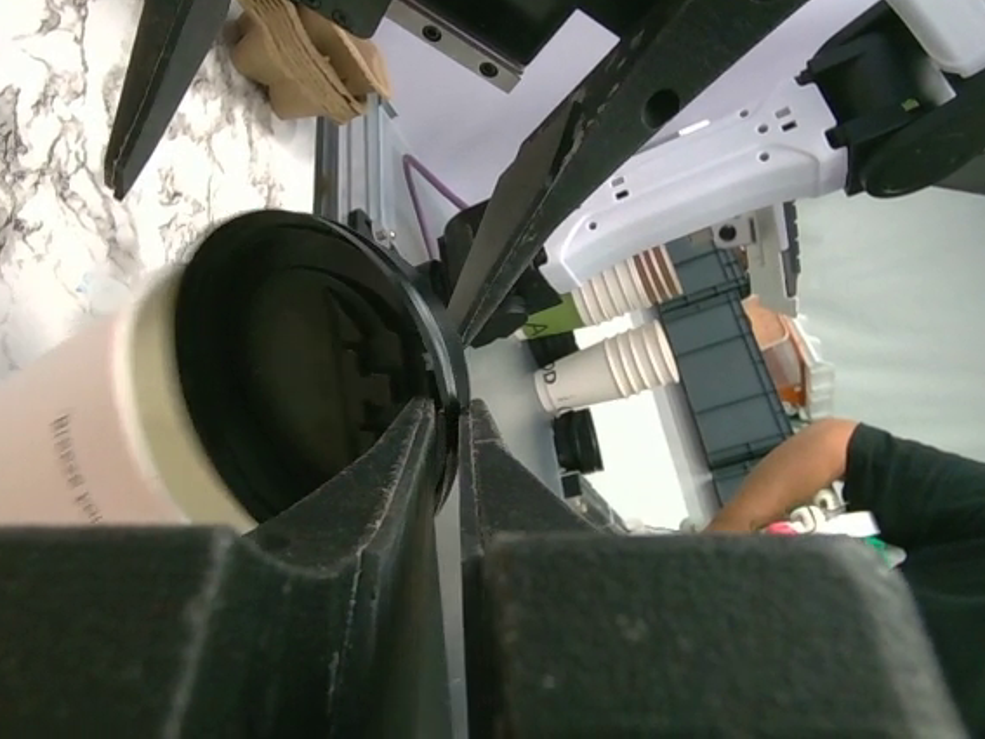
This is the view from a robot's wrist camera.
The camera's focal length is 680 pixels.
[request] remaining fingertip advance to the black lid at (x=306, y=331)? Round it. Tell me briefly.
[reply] That'd be 3 centimeters.
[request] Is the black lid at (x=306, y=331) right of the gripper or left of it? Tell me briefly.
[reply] Confirmed: left.
